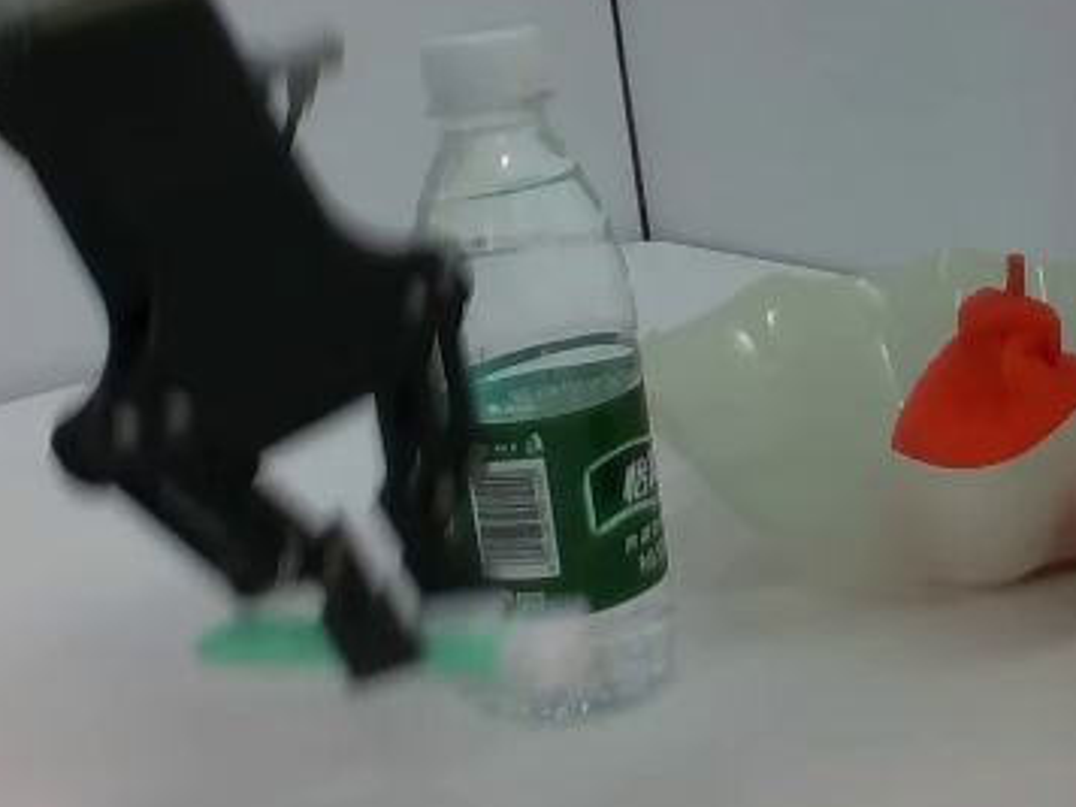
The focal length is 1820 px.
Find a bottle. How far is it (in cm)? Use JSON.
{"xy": [563, 515], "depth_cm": 46.0}
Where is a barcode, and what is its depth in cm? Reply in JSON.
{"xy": [509, 491], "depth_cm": 45.9}
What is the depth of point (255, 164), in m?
0.34
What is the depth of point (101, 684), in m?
0.54
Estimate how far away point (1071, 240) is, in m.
0.78
